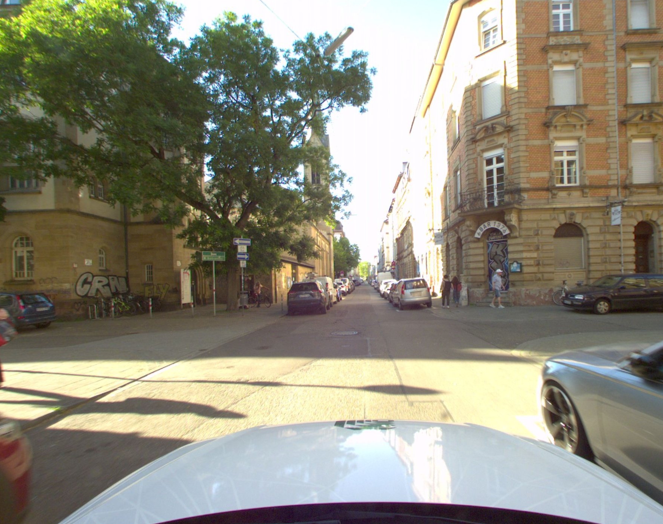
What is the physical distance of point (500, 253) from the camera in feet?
56.8

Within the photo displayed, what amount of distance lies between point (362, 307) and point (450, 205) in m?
8.47

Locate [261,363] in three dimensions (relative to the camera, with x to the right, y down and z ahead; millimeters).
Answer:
(-1269, 1877, 6805)

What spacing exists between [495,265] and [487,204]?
3259 millimetres

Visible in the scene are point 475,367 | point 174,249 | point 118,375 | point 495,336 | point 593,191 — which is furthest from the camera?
point 174,249

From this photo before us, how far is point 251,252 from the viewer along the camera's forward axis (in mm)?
18991

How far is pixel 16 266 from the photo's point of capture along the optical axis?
1908 cm

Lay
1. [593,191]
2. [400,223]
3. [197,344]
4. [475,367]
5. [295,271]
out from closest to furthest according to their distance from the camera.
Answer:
[475,367] < [197,344] < [593,191] < [295,271] < [400,223]

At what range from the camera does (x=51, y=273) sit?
18.3m

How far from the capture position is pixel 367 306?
21777 millimetres

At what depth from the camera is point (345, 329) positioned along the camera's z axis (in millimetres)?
11352

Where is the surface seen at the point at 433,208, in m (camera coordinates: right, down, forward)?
(8.29, -4.19, 28.92)

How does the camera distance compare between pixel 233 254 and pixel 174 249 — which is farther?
pixel 174 249

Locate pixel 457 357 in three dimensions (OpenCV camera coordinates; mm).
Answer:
(2393, 1787, 6611)

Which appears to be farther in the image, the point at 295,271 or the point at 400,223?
the point at 400,223

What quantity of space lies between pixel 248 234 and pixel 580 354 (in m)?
16.2

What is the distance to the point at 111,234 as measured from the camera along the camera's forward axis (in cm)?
2126

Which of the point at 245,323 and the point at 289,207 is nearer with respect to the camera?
the point at 245,323

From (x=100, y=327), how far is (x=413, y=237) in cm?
3250

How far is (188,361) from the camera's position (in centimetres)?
755

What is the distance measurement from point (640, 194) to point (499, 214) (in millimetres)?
6253

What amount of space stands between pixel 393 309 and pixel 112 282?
15.5 m

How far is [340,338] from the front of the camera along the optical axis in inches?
378
